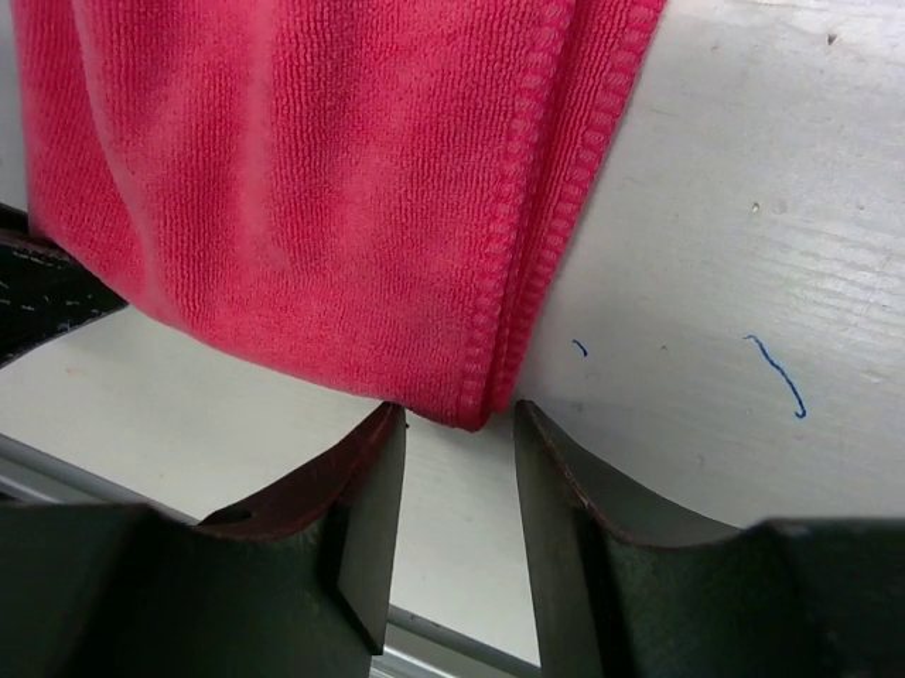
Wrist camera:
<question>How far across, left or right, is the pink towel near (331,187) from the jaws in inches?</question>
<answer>Left 1.1 in</answer>
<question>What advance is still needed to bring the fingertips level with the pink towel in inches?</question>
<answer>1.1 in</answer>
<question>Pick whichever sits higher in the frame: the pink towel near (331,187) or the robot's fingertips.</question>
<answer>The pink towel near (331,187)</answer>
